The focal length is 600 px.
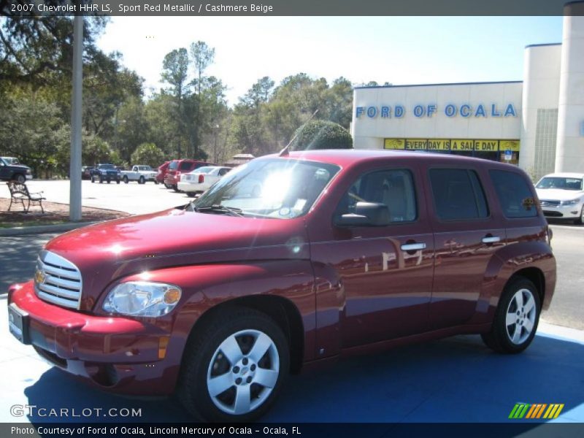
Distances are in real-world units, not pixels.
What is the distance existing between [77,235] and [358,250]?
2086 millimetres

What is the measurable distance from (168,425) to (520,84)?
33417 millimetres

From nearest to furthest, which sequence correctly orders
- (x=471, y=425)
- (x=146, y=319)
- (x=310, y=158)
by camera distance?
1. (x=146, y=319)
2. (x=471, y=425)
3. (x=310, y=158)

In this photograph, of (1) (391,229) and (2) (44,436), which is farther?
(1) (391,229)

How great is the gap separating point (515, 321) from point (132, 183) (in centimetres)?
4211

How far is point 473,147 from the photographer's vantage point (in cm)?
3494

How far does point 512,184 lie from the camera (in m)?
5.96

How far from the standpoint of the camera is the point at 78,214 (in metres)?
15.9

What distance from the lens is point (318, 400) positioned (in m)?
4.47

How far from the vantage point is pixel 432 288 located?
4.91 metres

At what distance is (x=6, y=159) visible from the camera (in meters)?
42.8

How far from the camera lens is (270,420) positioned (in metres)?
4.09

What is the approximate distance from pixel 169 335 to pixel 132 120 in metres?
72.6

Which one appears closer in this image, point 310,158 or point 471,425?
point 471,425

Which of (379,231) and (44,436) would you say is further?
(379,231)

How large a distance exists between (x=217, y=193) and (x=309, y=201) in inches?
40.8

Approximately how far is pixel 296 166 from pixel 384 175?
2.42 ft

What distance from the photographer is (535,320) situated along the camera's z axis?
19.5ft

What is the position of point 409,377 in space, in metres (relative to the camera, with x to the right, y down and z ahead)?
(0.99, 1.33, 5.05)

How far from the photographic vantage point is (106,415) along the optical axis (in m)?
4.08

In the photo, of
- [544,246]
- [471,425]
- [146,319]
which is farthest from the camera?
[544,246]

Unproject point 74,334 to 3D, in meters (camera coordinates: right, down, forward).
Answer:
(-1.28, 0.68, 3.50)

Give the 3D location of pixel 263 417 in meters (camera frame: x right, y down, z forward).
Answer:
(-0.19, 1.36, 4.10)
